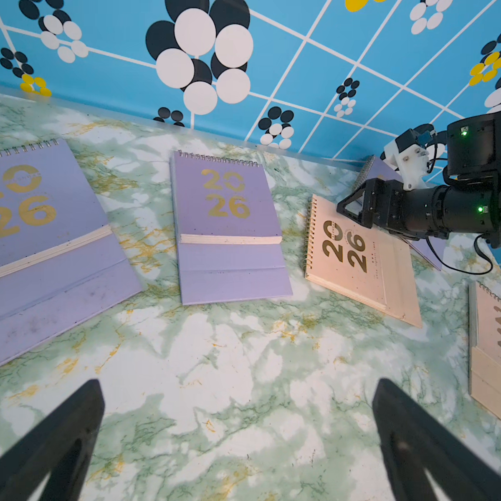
Is the angled peach calendar at <357, 256> on the gripper's right or left side? right
Still short of the angled peach calendar at <357, 256> after the jaws advance 60 cm straight ahead? no
